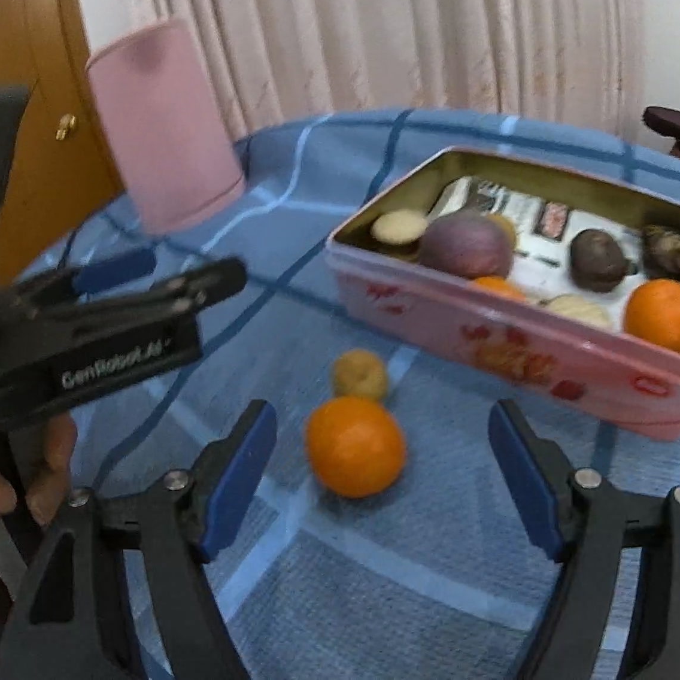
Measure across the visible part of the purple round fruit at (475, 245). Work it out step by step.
Actual span ≈ 4.7 cm
Edge pixels: (425, 232), (512, 256)
Span in the image = √((512 − 425)² + (256 − 232)²) = 90 px
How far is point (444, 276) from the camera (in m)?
0.150
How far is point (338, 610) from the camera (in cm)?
9.8
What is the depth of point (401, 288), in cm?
16.6
